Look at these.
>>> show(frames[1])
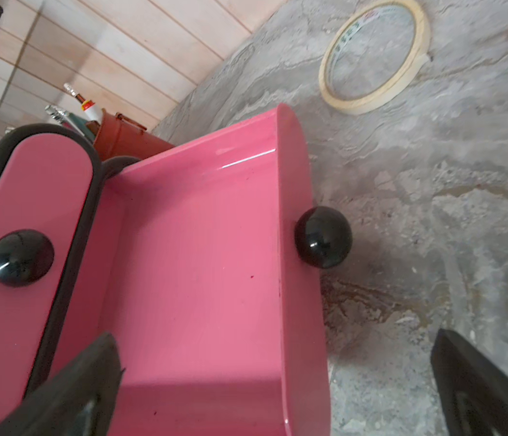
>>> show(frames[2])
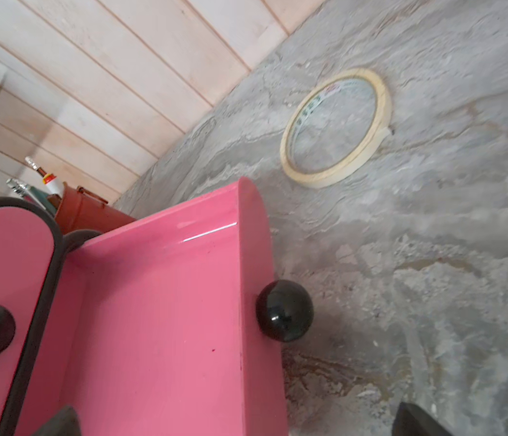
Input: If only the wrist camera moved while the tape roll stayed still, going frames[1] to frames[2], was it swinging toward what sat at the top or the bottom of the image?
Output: the top
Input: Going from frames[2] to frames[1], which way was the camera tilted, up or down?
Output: down
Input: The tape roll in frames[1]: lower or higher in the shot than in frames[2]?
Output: higher
